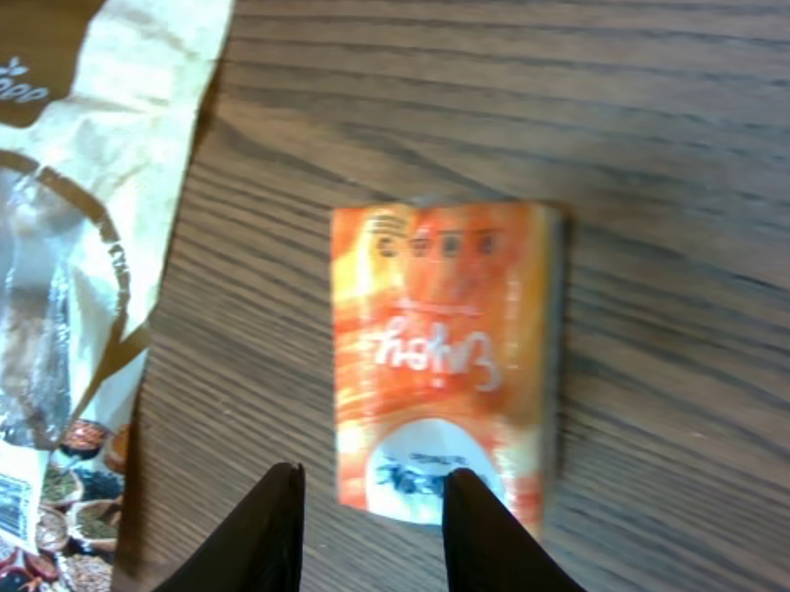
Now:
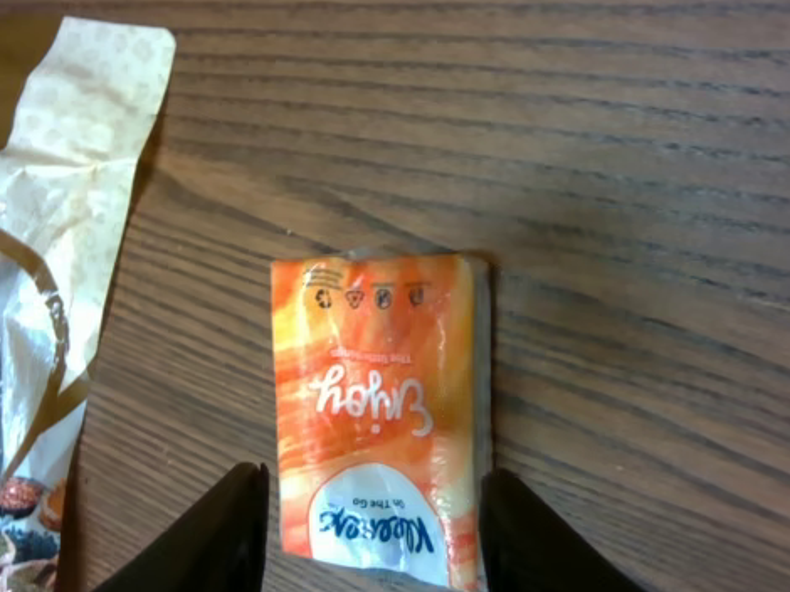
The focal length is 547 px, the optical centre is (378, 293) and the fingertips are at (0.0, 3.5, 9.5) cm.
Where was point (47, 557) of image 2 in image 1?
[112, 497]
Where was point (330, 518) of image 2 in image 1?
[387, 472]
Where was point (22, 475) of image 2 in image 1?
[88, 418]
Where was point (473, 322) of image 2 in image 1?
[545, 274]
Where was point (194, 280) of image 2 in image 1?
[252, 230]
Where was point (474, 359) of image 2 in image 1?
[545, 314]
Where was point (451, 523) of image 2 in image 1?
[515, 482]
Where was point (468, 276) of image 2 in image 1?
[542, 224]
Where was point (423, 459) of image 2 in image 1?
[487, 416]
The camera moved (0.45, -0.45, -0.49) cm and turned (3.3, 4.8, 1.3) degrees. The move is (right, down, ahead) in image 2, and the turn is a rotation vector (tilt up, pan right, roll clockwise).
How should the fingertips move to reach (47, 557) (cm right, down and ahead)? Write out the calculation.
Match in image 1: (112, 497)
Lens distortion: small
Corrected for the turn = (112, 497) rotated by (-3.3, -4.8, -1.3) degrees = (51, 551)
Shift in y = 551 - 557 = -6 px, too small to triangulate
Depth ≈ 17.8 cm
Right of the camera ≈ -10.9 cm
Down from the camera ≈ 8.7 cm
Offset = (right, down, depth) - fingertips = (-10.9, 8.7, 17.8) - (0.0, 3.5, 9.5) = (-10.9, 5.2, 8.3) cm
Between the fingers? no
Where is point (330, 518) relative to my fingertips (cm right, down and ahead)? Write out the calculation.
Match in image 1: (387, 472)
Lens distortion: small, but the shift is too small to rely on once the turn is undone
Depth ≈ 12.4 cm
Right of the camera = (x - centre x) · depth / focal length = (330 - 378) · 12.4 / 547 = -1.1 cm
Down from the camera = (y - centre y) · depth / focal length = (518 - 293) · 12.4 / 547 = 5.1 cm
Offset = (right, down, depth) - fingertips = (-1.1, 5.1, 12.4) - (0.0, 3.5, 9.5) = (-1.1, 1.6, 2.9) cm
Between the fingers? no
